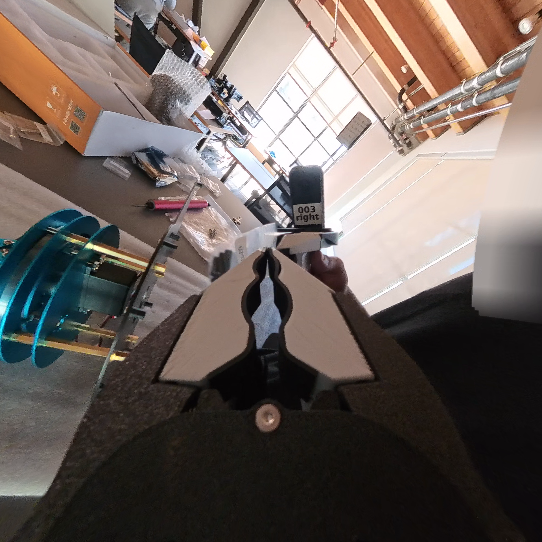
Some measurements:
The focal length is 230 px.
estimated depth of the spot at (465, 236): 2.1 m
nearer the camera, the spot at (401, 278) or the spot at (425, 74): the spot at (401, 278)
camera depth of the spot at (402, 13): 3.2 m
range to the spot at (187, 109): 0.6 m
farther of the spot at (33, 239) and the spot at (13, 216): the spot at (13, 216)
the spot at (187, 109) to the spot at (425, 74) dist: 4.6 m
